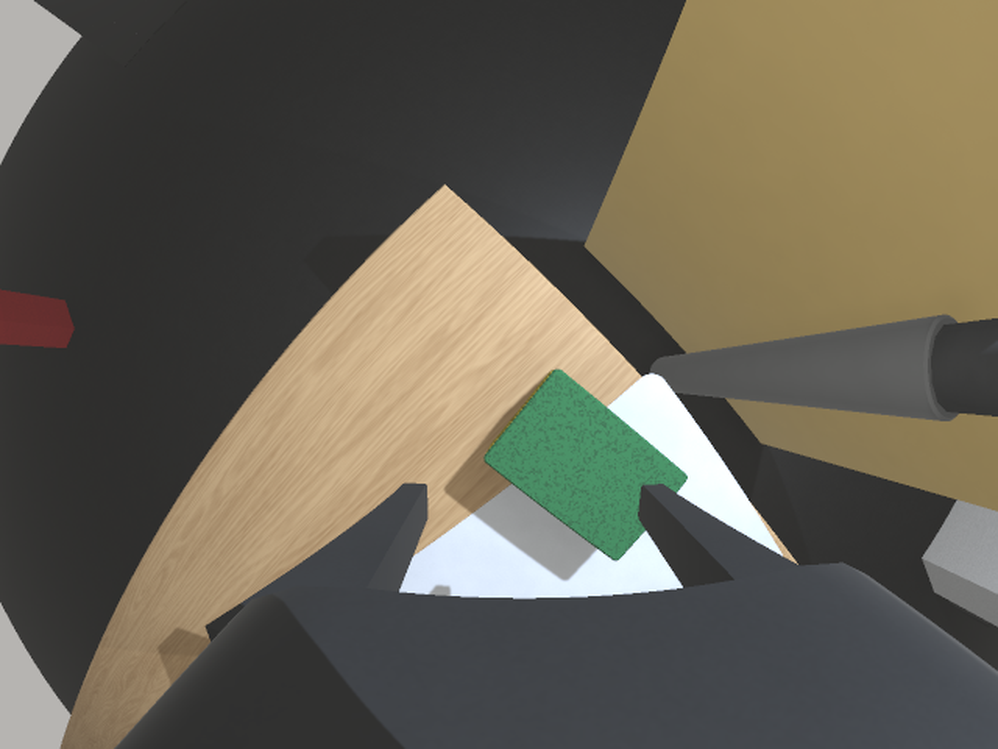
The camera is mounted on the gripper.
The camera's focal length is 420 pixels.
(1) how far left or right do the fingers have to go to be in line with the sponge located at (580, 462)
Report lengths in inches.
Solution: Roughly 1.1 inches to the right for the sponge located at (580, 462).
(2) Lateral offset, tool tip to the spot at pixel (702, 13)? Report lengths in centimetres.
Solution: Estimate: 16.9 centimetres to the right.
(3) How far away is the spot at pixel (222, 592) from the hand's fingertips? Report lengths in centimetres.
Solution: The gap is 31.0 centimetres.
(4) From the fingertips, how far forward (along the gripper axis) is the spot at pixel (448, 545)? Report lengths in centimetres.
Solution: Something like 11.7 centimetres.
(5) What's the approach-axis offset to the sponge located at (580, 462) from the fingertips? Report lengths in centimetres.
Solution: 8.1 centimetres.
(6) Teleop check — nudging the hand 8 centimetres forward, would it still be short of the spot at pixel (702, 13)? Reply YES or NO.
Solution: YES
